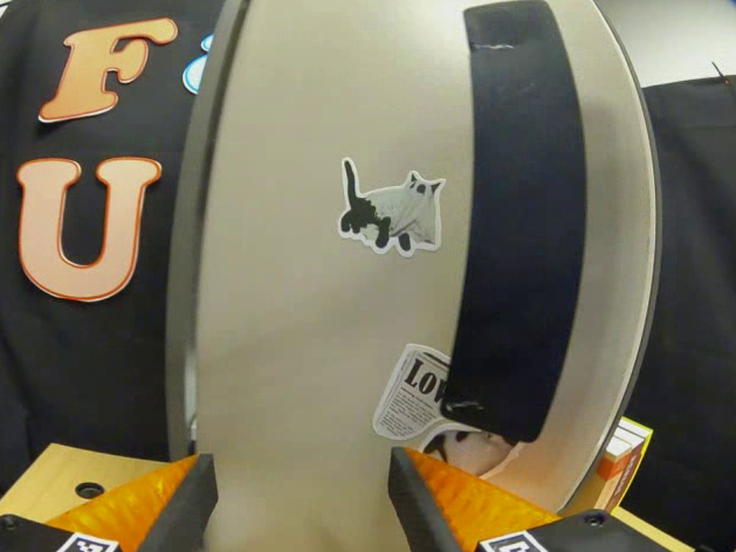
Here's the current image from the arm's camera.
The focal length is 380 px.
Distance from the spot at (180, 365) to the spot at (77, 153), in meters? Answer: 0.594 m.
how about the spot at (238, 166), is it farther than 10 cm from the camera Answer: Yes.
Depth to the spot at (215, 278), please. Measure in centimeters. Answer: 24.3 cm.
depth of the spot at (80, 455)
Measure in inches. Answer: 19.7 in.
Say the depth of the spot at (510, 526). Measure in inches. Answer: 3.0 in.
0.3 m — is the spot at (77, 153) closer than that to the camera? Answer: No.
